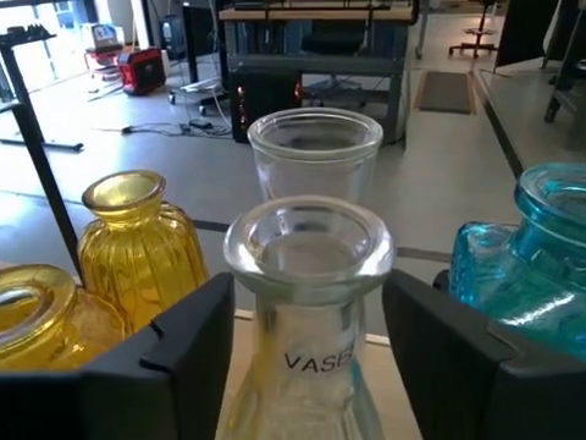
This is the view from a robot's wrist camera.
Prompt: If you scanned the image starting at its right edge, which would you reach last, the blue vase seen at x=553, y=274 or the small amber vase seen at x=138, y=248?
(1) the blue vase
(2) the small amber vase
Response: (2)

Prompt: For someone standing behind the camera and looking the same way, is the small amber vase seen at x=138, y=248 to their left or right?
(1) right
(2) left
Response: (2)

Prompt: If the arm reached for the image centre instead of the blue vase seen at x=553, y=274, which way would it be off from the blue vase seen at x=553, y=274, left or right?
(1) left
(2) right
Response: (1)

